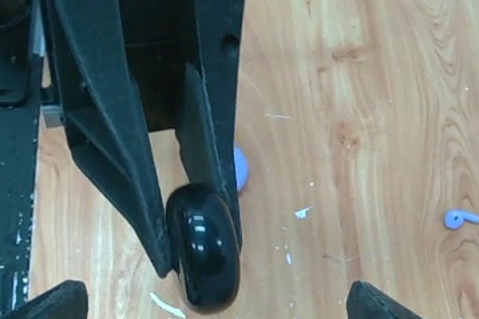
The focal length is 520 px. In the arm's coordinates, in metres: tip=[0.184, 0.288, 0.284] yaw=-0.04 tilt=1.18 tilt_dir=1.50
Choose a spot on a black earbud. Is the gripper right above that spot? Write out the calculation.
Black earbud: pixel (205, 244)
Where the gripper would land: (211, 314)
Gap right in the picture ≈ -0.003 m
Gap up in the picture ≈ 0.021 m
Picture right, in the arm's axes = (cos(yaw), sin(yaw)) = (cos(-0.04), sin(-0.04)) = (0.999, -0.040)
Picture up, in the arm's axes = (-sin(yaw), cos(yaw)) = (0.040, 0.999)
Move = gap right · picture right + gap up · picture up = -0.003 · (0.999, -0.040) + 0.021 · (0.040, 0.999) = (-0.002, 0.021) m
New position = tip + move = (0.184, 0.288) + (-0.002, 0.021) = (0.182, 0.309) m
Distance to move = √((-0.002)² + 0.021²) = 0.021 m
Lined up (within 0.02 m)? 0.021 ≥ 0.02, so no
